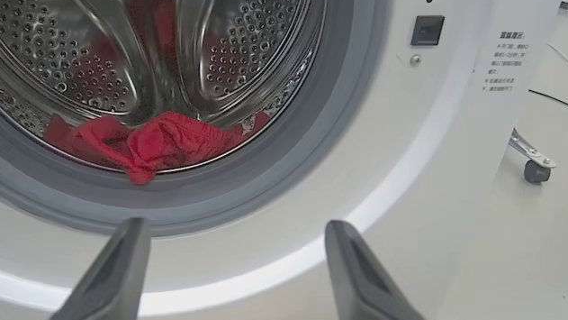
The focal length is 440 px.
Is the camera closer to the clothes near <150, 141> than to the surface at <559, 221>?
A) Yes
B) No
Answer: A
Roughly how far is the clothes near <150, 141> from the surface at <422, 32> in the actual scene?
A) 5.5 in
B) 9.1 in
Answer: B
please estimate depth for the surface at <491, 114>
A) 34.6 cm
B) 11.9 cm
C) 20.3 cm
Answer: A
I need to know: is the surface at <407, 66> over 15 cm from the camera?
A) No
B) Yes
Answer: B
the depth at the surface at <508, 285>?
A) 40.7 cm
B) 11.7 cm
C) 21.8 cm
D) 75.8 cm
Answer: D
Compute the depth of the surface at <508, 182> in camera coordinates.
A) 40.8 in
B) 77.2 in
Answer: A
